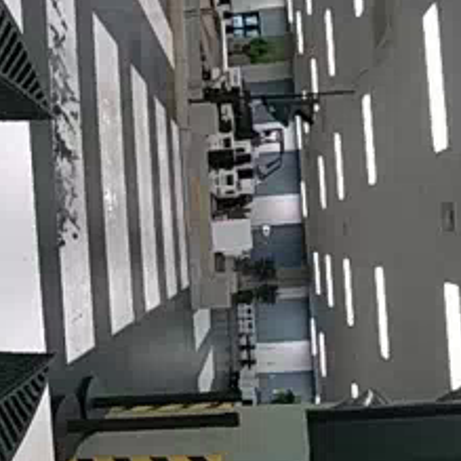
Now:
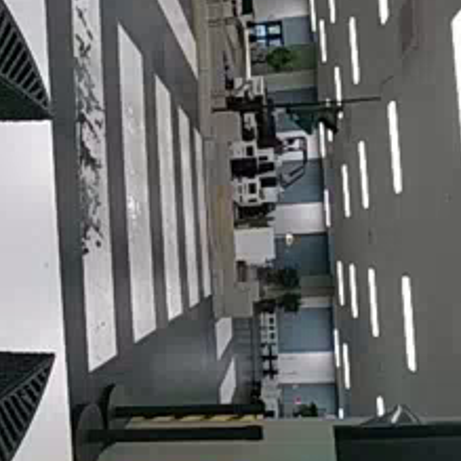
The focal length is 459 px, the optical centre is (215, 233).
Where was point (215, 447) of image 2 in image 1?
[193, 434]
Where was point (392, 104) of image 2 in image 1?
[366, 97]
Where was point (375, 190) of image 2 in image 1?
[350, 182]
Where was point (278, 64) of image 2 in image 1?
[255, 55]
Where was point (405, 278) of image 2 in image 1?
[378, 269]
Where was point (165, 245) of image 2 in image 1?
[142, 236]
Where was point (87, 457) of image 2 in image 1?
[66, 447]
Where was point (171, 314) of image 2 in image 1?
[149, 306]
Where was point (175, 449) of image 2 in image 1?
[154, 437]
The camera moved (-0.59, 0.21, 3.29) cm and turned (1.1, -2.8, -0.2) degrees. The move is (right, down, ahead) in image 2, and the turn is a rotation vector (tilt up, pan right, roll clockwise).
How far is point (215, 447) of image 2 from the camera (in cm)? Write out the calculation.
Same point in image 1: (193, 434)
Lens distortion: small
Without the rotation = (193, 434) rotated by (-1.1, 2.8, 0.2) degrees = (215, 444)
Shift in y = 444 - 447 = -3 px, too small to triangulate
Depth ~ 248.9 cm
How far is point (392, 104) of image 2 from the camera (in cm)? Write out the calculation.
Same point in image 1: (366, 97)
Lens distortion: small
Without the rotation = (366, 97) rotated by (-1.1, 2.8, 0.2) degrees = (391, 105)
Shift in x = 391 - 392 = -1 px, too small to triangulate
Depth ~ 618.0 cm
